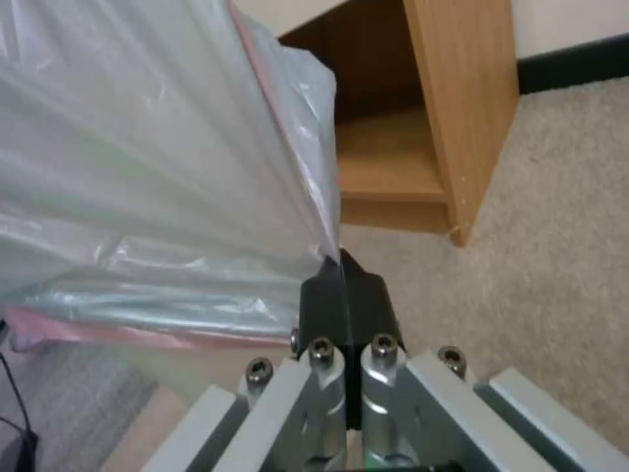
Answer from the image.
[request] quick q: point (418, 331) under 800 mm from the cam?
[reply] Yes
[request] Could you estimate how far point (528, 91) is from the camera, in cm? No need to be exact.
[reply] Maybe 60 cm.
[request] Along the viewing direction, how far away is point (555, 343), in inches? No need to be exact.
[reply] It's roughly 13 in from the lens.
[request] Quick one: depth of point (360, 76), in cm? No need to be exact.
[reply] Roughly 81 cm from the viewpoint.
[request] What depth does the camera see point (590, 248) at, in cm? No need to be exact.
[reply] About 38 cm.
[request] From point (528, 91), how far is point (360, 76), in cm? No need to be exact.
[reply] Roughly 37 cm in a straight line.
